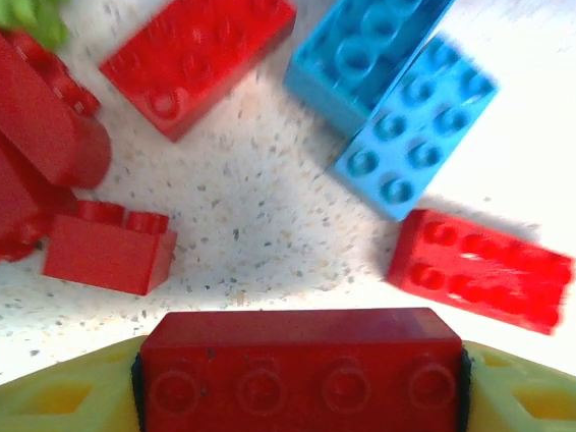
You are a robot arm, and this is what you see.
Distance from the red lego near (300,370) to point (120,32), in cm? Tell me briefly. Straight line: 13.9 centimeters.
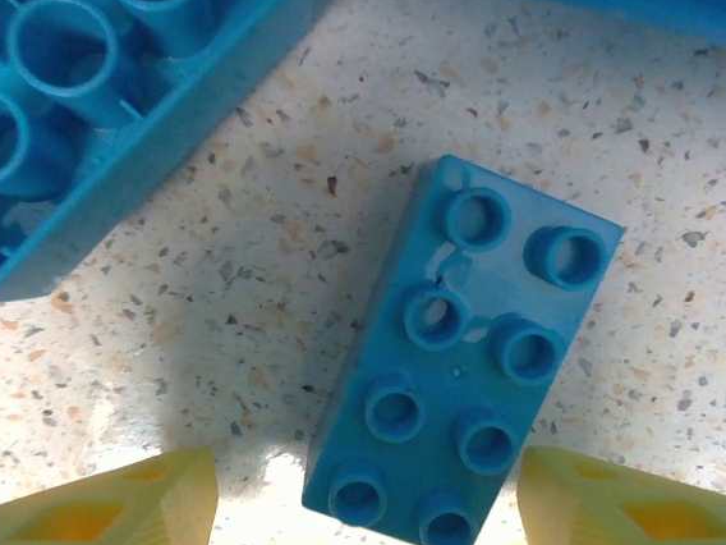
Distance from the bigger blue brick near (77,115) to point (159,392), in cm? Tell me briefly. Straight line: 5.4 centimeters.
